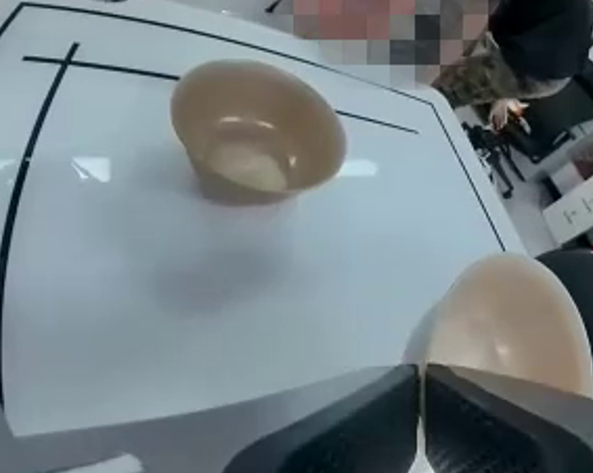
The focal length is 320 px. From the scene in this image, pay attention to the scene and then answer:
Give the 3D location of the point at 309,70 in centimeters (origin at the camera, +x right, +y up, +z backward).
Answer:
(0.5, 18.3, -33.3)

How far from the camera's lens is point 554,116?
149.8 cm

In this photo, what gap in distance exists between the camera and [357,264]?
0.777ft

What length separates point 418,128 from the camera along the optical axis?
36.1cm

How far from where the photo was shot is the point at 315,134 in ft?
0.77

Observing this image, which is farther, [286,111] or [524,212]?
[524,212]

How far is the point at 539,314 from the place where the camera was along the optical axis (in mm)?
119

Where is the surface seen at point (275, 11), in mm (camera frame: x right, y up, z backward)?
(-235, 1447, -1873)

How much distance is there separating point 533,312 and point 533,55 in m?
1.11

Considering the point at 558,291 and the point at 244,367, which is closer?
the point at 558,291

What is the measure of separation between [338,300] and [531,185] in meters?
2.74

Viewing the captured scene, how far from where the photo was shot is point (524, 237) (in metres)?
1.74

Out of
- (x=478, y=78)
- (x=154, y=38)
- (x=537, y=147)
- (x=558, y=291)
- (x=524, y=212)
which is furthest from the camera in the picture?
(x=524, y=212)

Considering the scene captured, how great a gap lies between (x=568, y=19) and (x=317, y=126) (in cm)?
109.3

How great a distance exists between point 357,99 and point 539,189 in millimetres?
2719

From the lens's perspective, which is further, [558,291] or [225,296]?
[225,296]

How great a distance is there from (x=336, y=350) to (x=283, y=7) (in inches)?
93.66

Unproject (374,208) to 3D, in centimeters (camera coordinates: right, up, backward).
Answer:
(6.6, 2.4, -27.0)

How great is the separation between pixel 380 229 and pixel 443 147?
0.19 metres

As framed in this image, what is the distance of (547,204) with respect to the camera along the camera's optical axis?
210.6 centimetres

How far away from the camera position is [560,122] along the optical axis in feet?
4.85

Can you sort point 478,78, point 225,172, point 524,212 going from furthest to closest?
1. point 524,212
2. point 478,78
3. point 225,172

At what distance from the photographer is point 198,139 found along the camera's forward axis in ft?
0.74
